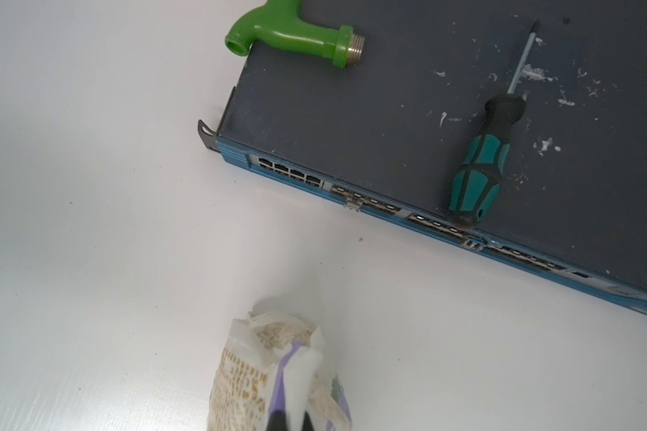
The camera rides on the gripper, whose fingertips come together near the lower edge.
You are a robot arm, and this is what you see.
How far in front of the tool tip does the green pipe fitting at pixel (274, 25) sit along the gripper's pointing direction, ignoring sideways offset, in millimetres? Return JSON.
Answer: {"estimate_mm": 228}
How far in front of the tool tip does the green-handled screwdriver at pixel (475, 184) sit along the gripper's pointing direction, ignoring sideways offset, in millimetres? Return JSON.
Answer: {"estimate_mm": 153}
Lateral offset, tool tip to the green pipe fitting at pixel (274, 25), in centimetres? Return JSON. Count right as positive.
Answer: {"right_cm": -1.3}
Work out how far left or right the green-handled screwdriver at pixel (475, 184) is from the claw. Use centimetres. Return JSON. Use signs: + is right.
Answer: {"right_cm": 12.7}
